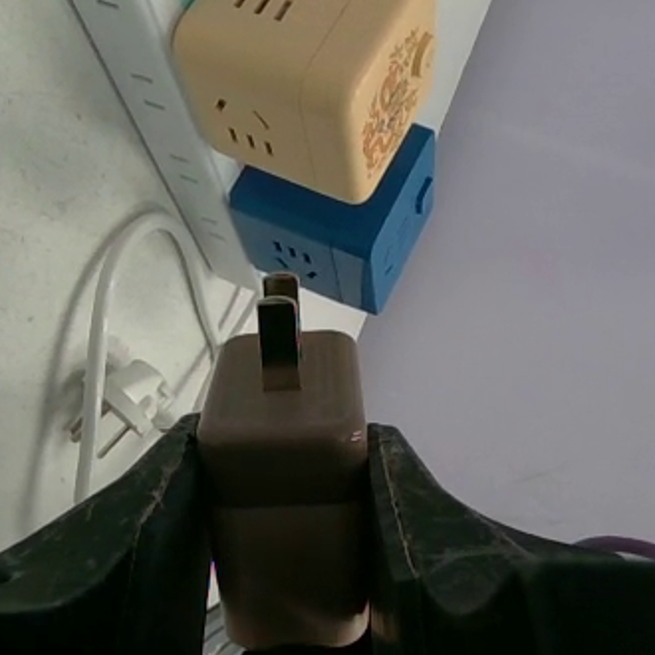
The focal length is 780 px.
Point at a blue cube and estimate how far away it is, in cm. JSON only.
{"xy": [338, 233], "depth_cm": 27.8}
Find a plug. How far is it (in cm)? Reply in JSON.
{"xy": [282, 433], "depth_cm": 11.9}
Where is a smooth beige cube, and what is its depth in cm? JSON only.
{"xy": [308, 56], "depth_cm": 20.3}
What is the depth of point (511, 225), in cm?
74.0
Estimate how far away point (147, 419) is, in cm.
30.2
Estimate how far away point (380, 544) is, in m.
0.086
